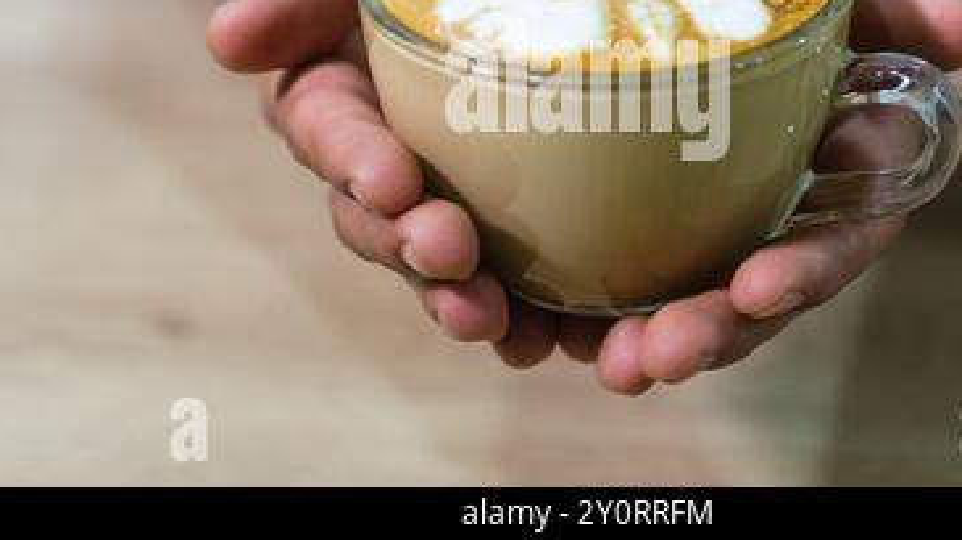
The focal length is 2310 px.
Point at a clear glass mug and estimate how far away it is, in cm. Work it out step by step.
Location: (641, 177)
Opposite edges: (420, 156), (958, 151)
Size in pixels = √((958 − 420)² + (156 − 151)²) = 538 px
Physical size ≈ 11.2 cm
Distance = focal length × physical size / size in pixels = 2310 × 11.2 / 538 = 48.1 cm
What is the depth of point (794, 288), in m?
0.49
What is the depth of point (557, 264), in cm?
49.0
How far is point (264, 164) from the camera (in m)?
0.65
